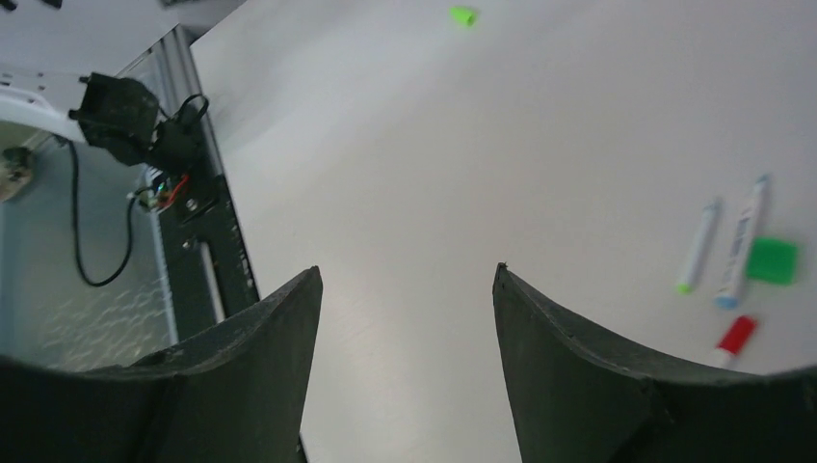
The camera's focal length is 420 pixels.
Query: What's the remaining forward stroke to the darker green plastic cap at (772, 261), in centimetres? Roughly is fine.
Result: 9 centimetres
Query: Say whether the arm needs to shift left or right to align with the darker green plastic cap at (772, 261).
Result: right
